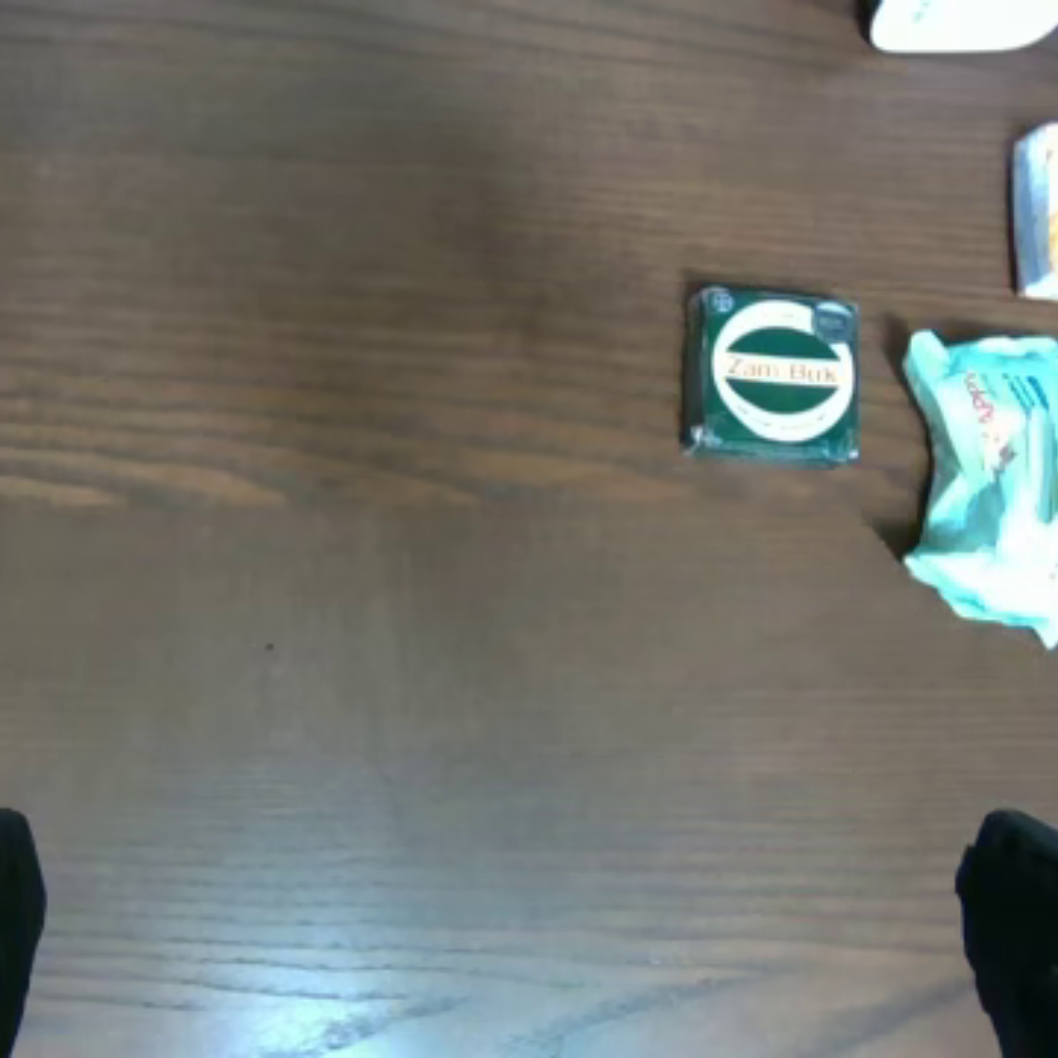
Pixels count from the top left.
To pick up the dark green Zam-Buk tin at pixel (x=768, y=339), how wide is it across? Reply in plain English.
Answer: Side to side, the width of the dark green Zam-Buk tin at pixel (x=768, y=339) is about 2.5 in.
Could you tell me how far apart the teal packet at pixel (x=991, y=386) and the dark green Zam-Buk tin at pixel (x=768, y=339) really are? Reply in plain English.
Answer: distance from the teal packet at pixel (x=991, y=386) to the dark green Zam-Buk tin at pixel (x=768, y=339) is roughly 3.6 in
